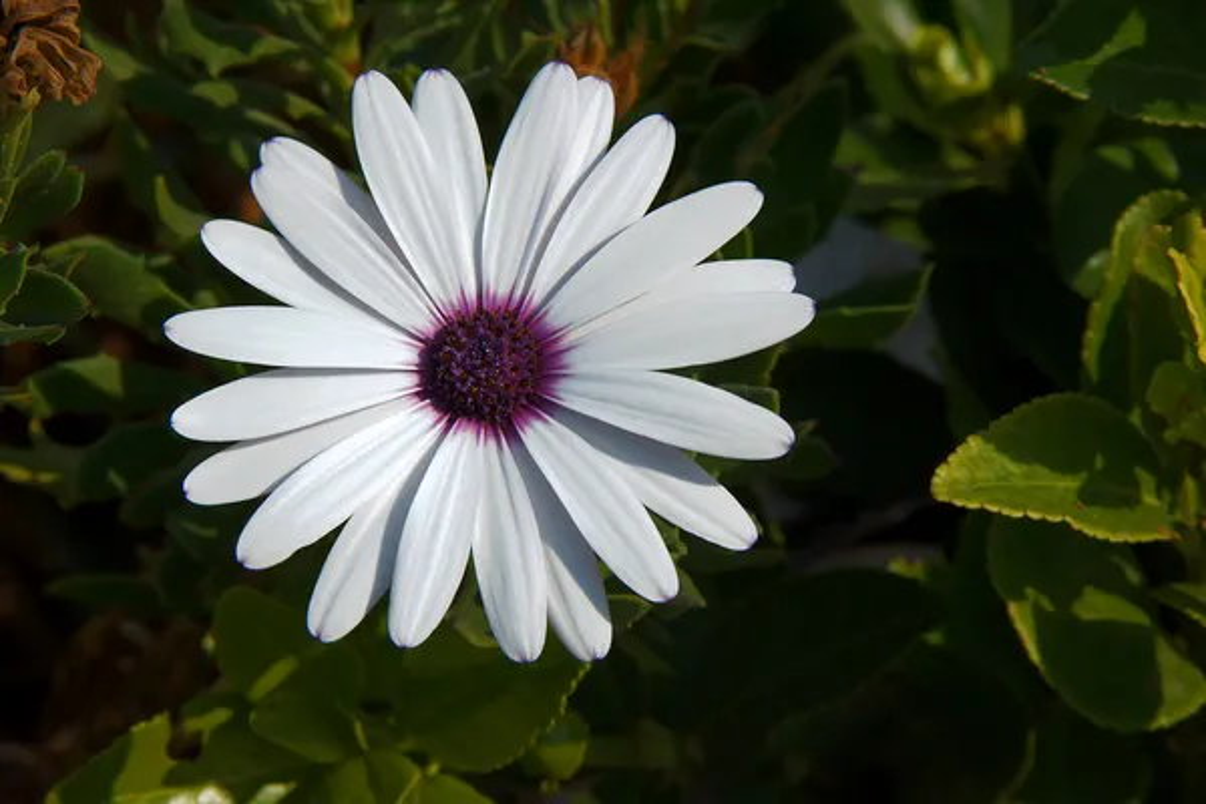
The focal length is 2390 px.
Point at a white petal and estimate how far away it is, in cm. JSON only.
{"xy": [292, 338], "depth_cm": 22.3}
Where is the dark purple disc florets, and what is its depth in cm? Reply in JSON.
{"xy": [487, 364], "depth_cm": 23.7}
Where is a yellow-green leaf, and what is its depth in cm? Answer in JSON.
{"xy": [1062, 469], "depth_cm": 25.6}
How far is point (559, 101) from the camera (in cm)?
23.0
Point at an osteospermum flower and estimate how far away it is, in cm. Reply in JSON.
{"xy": [485, 360], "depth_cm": 23.8}
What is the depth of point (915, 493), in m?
0.315
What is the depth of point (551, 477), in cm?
22.4
